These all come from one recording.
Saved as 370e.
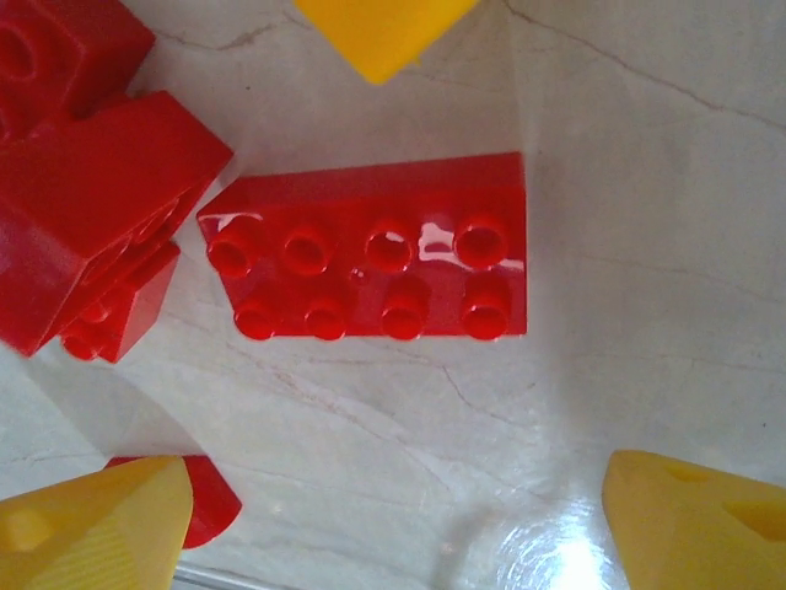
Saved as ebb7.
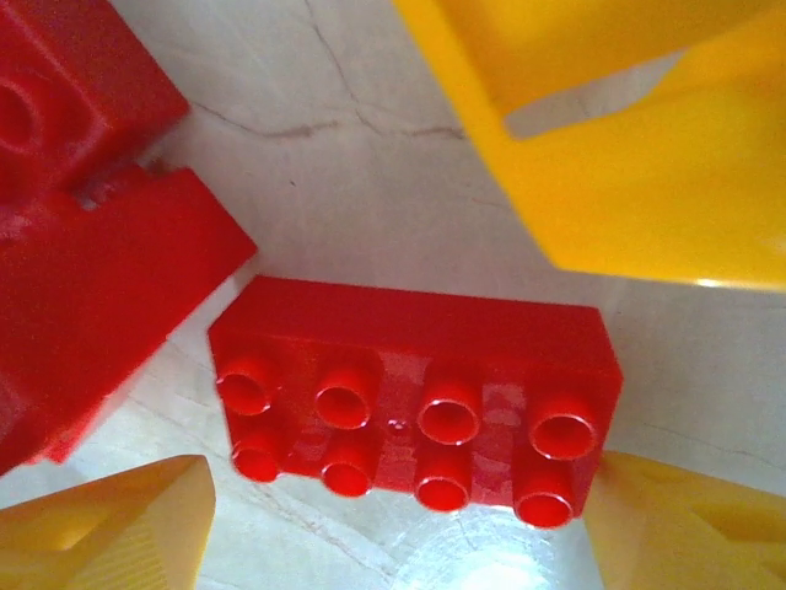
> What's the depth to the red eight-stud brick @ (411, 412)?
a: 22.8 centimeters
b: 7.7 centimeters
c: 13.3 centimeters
b
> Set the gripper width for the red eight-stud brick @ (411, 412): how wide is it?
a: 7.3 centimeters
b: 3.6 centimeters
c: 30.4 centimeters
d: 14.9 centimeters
b
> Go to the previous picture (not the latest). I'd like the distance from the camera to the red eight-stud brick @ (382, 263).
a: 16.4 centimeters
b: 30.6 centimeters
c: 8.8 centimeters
c
